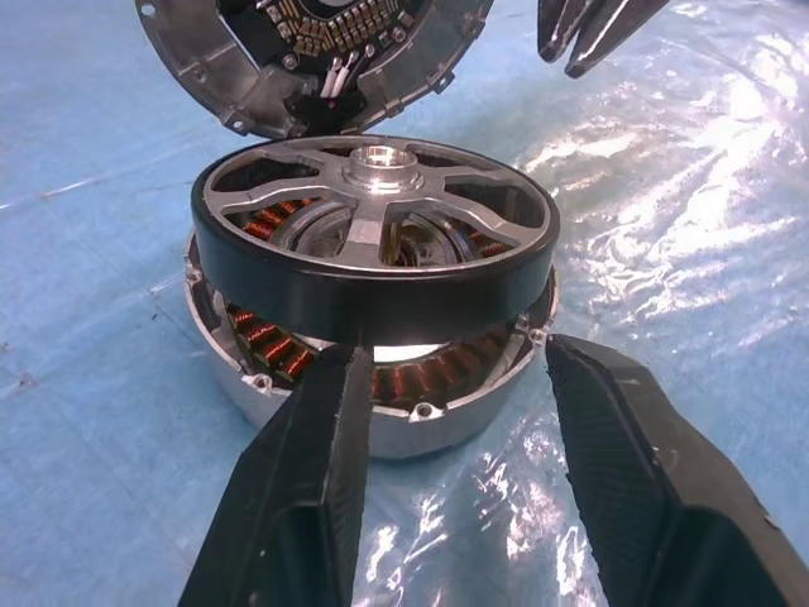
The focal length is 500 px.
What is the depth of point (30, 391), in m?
0.124
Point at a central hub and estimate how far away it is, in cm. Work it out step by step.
Pixel: (383, 170)
Edge pixels: (345, 169), (417, 169)
Size in pixels = 417 - 345 = 72 px
Real size: about 1.8 cm
Distance = focal length * real size / size in pixels = 500 * 1.8 / 72 = 12.5 cm
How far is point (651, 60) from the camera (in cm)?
30.0
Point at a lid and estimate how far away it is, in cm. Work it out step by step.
Pixel: (282, 68)
Edge pixels: (168, 69), (451, 69)
Size in pixels = 451 - 168 = 283 px
Real size: about 7.1 cm
Distance = focal length * real size / size in pixels = 500 * 7.1 / 283 = 12.5 cm
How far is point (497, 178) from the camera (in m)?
0.135
